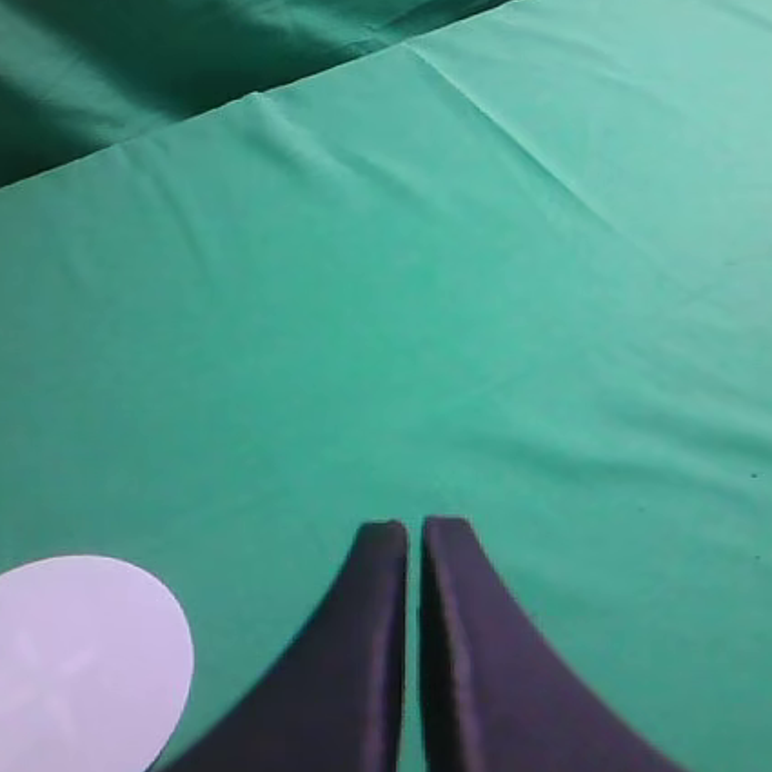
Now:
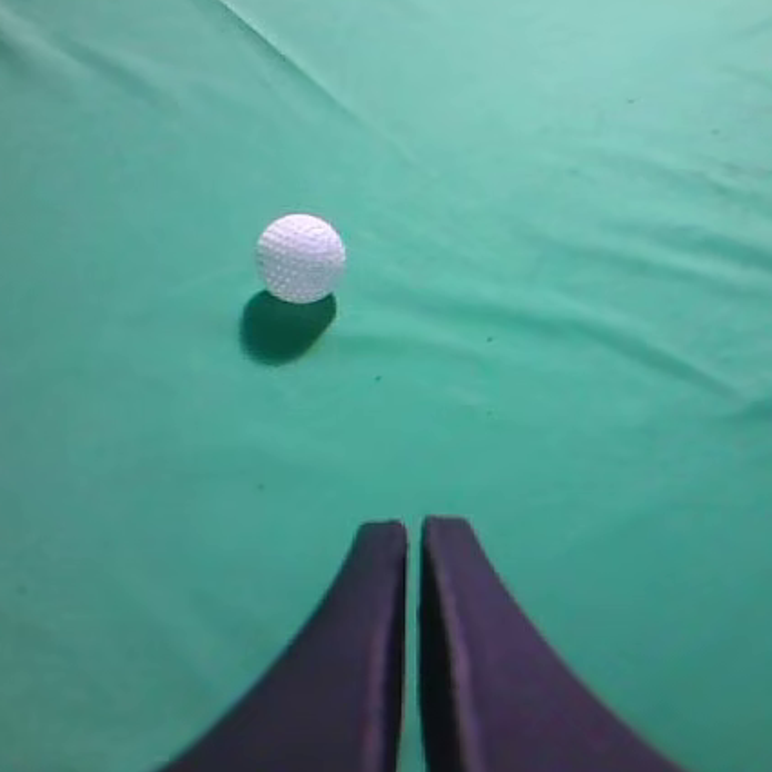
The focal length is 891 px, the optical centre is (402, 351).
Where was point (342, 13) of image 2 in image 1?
[591, 114]
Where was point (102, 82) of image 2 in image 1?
[370, 190]
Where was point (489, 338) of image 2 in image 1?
[754, 474]
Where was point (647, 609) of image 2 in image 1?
out of view
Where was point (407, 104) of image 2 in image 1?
[660, 212]
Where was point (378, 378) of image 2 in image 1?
[641, 510]
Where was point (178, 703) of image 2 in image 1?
out of view
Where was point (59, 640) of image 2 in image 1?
hidden
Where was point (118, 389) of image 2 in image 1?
[398, 502]
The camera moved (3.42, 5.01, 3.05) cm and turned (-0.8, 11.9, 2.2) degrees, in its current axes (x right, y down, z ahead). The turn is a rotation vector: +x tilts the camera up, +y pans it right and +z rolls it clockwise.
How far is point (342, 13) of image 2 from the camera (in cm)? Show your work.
Match in image 1: (591, 114)
Lens distortion: small
With the camera's turn undone = (591, 114) rotated by (0.8, -11.9, -2.2) degrees = (394, 102)
Shift in y = 102 - 13 = 89 px
Pixels from centre = 102 - 351 = -249 px
Depth = (focal length * move down - pixels from centre * move ahead) / shift = (891 * 5.01 - (-249) * 3.05) / 89 = (4463.91 - (-759.45)) / 89 = 5223.36 / 89 = 58.7 cm
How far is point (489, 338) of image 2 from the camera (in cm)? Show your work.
Match in image 1: (754, 474)
Lens distortion: small
With the camera's turn undone = (754, 474) rotated by (0.8, -11.9, -2.2) degrees = (557, 445)
Shift in y = 445 - 338 = 107 px
Pixels from centre = 445 - 351 = 94 px
Depth = (focal length * move down - pixels from centre * move ahead) / shift = (891 * 5.01 - 94 * 3.05) / 107 = (4463.91 - 286.7) / 107 = 4177.21 / 107 = 39.0 cm
